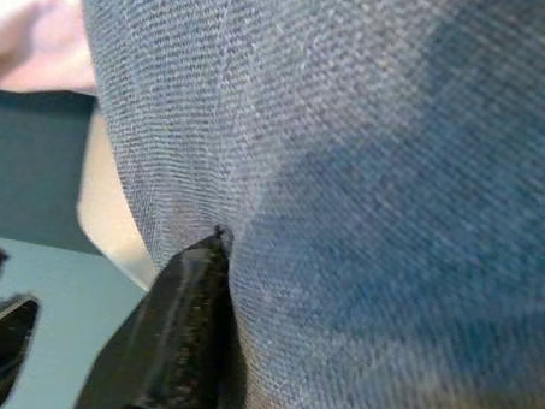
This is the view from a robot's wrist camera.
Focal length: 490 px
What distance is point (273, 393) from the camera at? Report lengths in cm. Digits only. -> 7.0
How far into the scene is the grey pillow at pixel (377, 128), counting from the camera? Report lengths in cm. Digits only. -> 5.6
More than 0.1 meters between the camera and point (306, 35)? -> no
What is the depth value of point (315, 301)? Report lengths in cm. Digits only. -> 6.4
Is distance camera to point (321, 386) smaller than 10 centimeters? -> yes
